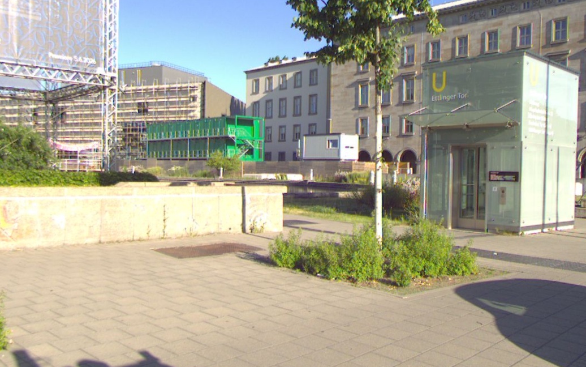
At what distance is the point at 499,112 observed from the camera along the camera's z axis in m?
13.2

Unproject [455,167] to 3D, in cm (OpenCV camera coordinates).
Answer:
(426, -40, 1485)

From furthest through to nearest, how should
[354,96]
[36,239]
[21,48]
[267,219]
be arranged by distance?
[354,96] > [21,48] > [267,219] > [36,239]

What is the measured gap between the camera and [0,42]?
46.9 ft

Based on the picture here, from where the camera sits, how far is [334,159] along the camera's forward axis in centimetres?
6137

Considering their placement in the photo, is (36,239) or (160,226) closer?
(36,239)

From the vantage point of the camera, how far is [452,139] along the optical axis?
581 inches

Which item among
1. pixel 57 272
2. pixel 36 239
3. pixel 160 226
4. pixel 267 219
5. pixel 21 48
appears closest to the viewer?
pixel 57 272

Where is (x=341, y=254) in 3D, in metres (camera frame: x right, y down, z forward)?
(0.64, 0.89, 7.39)

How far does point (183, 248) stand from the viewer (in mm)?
9017

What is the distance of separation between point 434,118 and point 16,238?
10.6 m

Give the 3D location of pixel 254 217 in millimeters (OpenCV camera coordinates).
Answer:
(-798, 682, 11658)

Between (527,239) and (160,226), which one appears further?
(527,239)

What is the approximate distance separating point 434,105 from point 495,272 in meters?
7.66

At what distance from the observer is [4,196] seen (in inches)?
328

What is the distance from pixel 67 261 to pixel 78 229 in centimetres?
169

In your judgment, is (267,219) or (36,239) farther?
(267,219)

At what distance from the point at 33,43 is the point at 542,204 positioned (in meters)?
13.8

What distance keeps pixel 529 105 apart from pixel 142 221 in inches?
365

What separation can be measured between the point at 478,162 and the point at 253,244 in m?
7.55

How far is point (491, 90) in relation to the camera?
13954 millimetres

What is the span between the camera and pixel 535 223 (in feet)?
45.6

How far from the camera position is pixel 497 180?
45.6ft
